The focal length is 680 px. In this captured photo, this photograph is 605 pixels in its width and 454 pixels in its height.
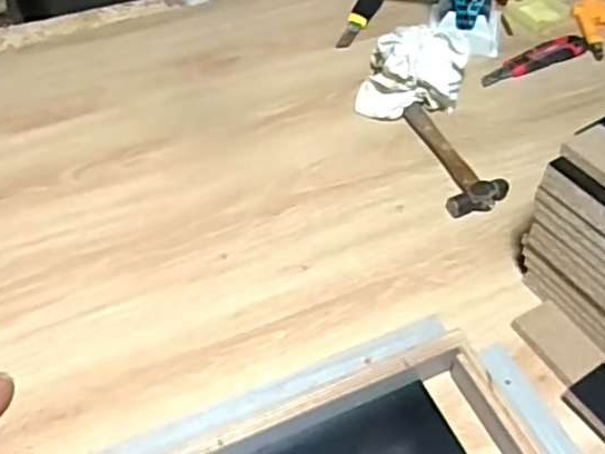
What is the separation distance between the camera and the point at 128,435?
1.970 feet

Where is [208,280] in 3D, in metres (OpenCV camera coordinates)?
(-0.100, 0.057, 0.725)

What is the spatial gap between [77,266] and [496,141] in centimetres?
52.9

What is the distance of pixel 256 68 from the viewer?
97.1 cm

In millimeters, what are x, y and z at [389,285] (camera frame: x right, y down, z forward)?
(94, 63, 722)

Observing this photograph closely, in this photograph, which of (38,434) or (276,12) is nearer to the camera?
(38,434)

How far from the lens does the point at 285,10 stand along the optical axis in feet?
3.511

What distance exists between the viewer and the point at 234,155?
33.36 inches

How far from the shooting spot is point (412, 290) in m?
0.714

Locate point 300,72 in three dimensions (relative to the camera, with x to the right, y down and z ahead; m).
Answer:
(-0.002, -0.221, 0.971)

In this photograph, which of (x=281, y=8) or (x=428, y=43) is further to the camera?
(x=281, y=8)

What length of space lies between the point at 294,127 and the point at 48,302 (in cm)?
37.1

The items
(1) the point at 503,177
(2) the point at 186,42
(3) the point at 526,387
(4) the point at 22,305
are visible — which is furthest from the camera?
(2) the point at 186,42

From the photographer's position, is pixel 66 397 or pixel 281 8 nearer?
pixel 66 397

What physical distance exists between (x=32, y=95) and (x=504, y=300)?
26.96 inches

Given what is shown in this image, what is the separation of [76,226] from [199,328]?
0.209 metres

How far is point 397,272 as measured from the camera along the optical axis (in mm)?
734

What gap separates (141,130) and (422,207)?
14.91 inches

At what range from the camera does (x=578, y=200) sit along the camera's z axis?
58.6 cm

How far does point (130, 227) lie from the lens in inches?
30.49

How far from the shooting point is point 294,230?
0.775 metres

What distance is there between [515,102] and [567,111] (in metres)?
0.069

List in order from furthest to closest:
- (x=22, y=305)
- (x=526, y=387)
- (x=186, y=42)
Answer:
(x=186, y=42)
(x=22, y=305)
(x=526, y=387)
